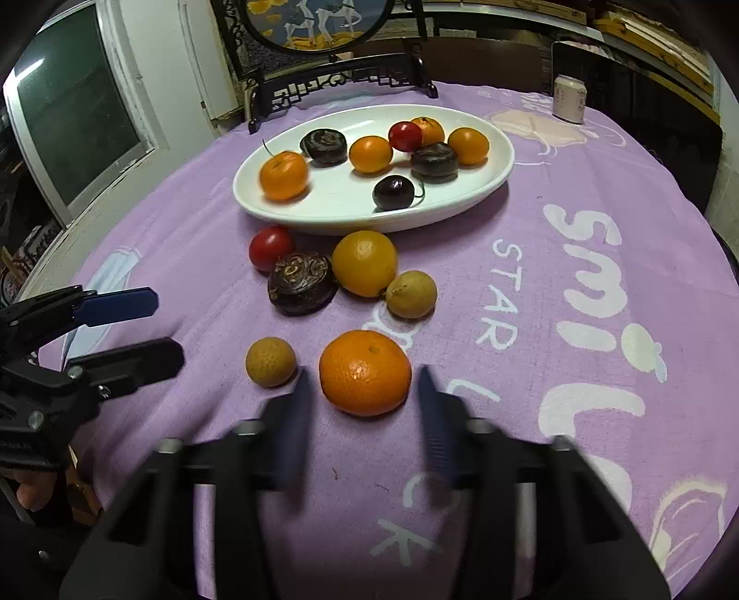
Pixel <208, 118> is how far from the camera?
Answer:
about 108 cm
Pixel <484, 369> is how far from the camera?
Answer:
about 12 cm
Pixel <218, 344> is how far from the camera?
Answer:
about 15 cm
